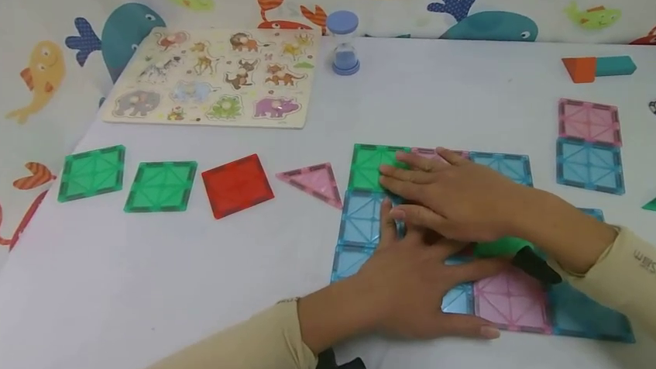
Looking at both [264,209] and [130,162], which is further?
[130,162]

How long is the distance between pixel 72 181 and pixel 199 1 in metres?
0.350

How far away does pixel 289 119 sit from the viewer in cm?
51.2

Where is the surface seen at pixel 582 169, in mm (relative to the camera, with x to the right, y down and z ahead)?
(319, -20, 430)

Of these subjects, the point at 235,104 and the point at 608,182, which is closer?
the point at 608,182

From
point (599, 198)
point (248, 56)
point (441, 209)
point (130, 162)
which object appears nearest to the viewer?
point (441, 209)

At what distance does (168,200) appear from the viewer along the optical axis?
0.475 meters

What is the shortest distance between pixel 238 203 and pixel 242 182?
0.033m

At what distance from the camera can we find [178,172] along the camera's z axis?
1.619ft

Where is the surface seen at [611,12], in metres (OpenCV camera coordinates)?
(0.408, -0.274, 0.468)

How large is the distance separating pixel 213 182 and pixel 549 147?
44.0cm

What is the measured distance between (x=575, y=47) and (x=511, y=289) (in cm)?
43.5

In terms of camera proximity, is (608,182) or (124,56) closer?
(608,182)

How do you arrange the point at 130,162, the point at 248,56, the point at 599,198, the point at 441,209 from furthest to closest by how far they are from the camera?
the point at 248,56, the point at 130,162, the point at 599,198, the point at 441,209

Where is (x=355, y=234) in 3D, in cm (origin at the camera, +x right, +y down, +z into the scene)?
(3.3, 6.4, 43.0)

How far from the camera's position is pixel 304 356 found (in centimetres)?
30.5

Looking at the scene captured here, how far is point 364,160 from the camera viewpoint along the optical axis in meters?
0.472

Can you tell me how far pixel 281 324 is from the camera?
12.47 inches

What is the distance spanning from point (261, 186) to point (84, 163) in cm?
25.1

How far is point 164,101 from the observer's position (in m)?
0.551

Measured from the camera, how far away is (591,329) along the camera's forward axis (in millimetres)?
354

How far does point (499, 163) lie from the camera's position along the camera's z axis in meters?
0.446

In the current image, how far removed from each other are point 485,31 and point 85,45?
60.3cm
